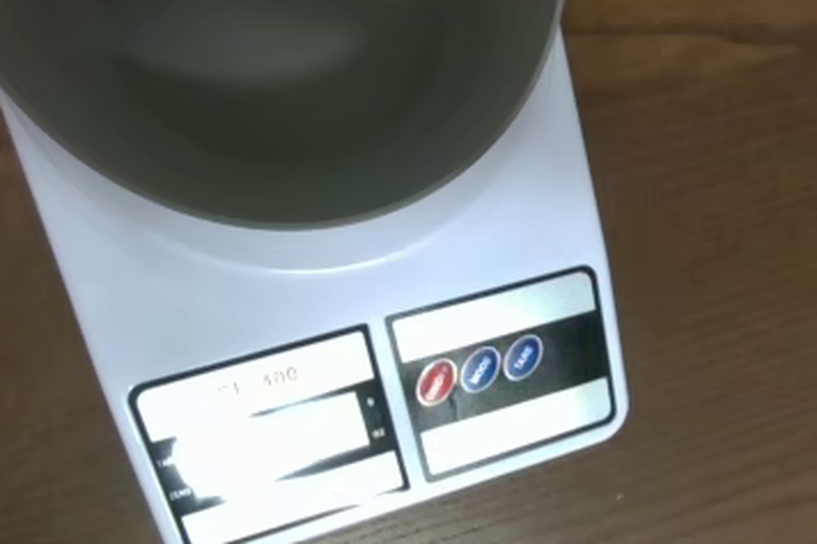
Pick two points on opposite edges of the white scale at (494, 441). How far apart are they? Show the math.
Real size ~ 15.0 cm
Edges: (84, 336), (599, 233)
Size in the image = sqrt((599 - 84)**2 + (336 - 233)**2) = 525 px
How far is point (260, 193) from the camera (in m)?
0.161
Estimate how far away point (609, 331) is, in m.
0.246
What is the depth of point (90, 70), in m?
0.162
